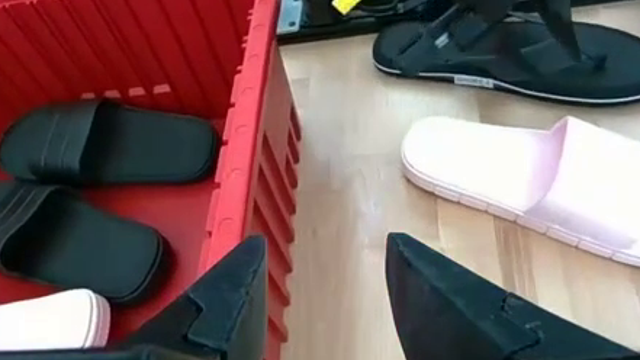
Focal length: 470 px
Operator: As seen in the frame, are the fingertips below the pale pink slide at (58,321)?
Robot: no
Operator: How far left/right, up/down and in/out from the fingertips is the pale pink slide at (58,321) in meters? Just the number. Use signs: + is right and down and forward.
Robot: [-0.206, +0.208, +0.237]
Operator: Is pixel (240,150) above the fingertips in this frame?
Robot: yes
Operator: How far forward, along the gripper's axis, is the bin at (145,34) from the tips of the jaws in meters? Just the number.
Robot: 0.395
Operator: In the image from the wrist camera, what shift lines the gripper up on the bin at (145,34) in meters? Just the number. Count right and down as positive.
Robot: [-0.151, -0.020]
